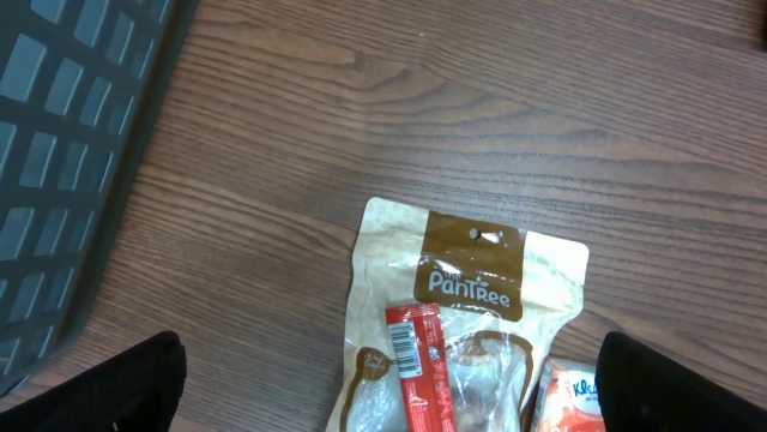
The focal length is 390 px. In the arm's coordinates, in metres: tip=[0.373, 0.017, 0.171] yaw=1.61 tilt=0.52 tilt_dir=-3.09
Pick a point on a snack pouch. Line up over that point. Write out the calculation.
Snack pouch: at (499, 274)
Spot straight below the gripper: (384, 285)
Error right in the image ≈ 0.075 m
Error up in the image ≈ 0.007 m
Image right, in the arm's axes = (cos(yaw), sin(yaw)) = (cos(1.61), sin(1.61)) = (-0.039, 0.999)
Image up, in the arm's axes = (-sin(yaw), cos(yaw)) = (-0.999, -0.039)
Move = error right × image right + error up × image up = 0.075 × (-0.039, 0.999) + 0.007 × (-0.999, -0.039) = (-0.010, 0.075) m
New position = tip + move = (0.373, 0.017) + (-0.010, 0.075) = (0.363, 0.092) m
Distance to move = √((-0.010)² + 0.075²) = 0.076 m
Already lined up (within 0.02 m)? 0.076 ≥ 0.02, so no
